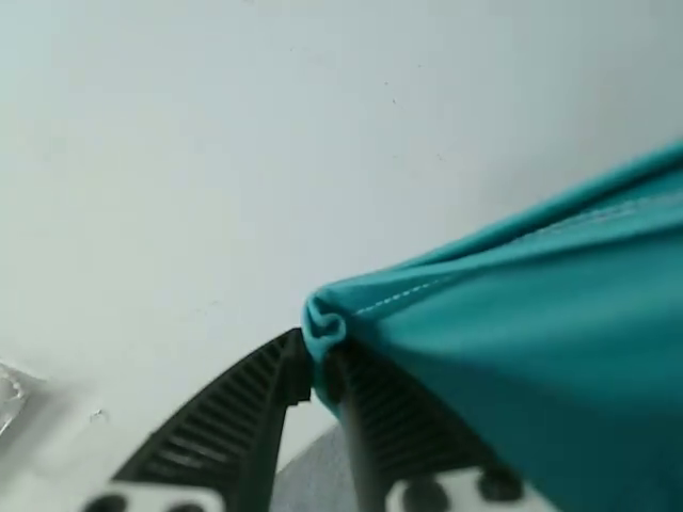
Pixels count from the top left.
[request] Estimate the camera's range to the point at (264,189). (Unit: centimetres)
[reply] 36.0
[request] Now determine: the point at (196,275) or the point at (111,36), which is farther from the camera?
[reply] point at (196,275)
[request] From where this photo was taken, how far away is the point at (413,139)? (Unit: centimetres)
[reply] 36.1
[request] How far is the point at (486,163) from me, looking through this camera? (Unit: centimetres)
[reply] 37.7
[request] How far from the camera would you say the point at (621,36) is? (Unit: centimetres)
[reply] 34.4
